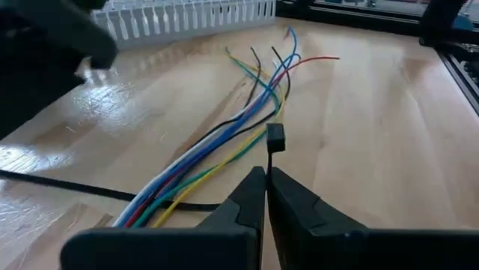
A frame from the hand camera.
Left/right offset of the strap at column 75, row 186 with respect to the end effector? Use inches. Answer in JSON. Use signs: + is left.
=> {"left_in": 4.8}
vertical gripper-frame offset to the strap at column 75, row 186? Use inches. Answer in JSON. Count up as positive.
=> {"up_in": -1.2}
From the camera, how far is the strap at column 75, row 186? Use inches. Answer in JSON.
=> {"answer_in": 6.4}
